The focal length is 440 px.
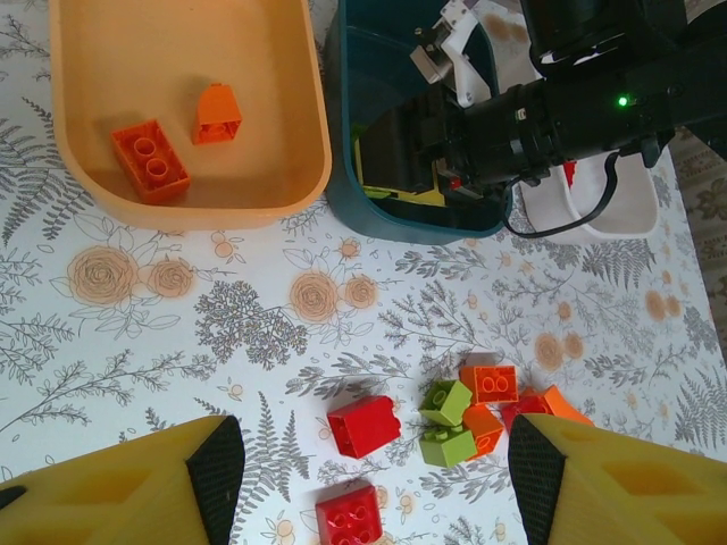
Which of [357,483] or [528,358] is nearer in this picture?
[357,483]

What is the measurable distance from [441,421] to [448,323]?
0.090 meters

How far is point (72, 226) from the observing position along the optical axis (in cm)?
28.6

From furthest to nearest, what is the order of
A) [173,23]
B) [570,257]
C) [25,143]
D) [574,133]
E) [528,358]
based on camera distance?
[570,257] > [528,358] > [173,23] > [25,143] > [574,133]

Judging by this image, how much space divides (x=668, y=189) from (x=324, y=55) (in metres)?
0.554

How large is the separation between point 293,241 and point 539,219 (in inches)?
10.73

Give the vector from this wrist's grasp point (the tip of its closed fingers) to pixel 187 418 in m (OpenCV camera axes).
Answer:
(-0.120, 0.062, 0.197)

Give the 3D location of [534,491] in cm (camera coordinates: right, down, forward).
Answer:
(3.1, 4.0, 8.1)

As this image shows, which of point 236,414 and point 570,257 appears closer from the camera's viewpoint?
point 236,414

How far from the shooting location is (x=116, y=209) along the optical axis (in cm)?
24.9

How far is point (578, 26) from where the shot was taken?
9.33 inches

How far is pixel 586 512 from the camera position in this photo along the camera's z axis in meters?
0.062

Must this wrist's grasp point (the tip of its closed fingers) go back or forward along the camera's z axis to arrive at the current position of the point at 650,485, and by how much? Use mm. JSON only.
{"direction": "back", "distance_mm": 25}

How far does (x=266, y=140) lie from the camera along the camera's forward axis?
0.361 m

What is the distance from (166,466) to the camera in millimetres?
69

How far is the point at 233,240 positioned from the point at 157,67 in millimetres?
145

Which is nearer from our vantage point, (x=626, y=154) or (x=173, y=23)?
(x=626, y=154)

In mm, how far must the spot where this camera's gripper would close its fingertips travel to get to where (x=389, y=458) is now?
279

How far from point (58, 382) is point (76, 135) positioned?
0.156 m

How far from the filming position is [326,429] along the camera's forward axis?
1.087 ft

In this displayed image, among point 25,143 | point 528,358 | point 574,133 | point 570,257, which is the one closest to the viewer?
point 574,133

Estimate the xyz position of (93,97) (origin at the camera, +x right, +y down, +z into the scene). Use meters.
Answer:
(-0.191, -0.123, 0.306)

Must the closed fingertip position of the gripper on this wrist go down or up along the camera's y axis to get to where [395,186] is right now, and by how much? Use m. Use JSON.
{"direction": "up", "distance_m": 0.093}

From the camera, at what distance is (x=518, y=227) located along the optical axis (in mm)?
481

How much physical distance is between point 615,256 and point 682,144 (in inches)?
13.47

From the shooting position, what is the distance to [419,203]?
41.5 cm

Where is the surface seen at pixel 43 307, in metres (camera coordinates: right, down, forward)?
(-0.199, 0.021, 0.269)
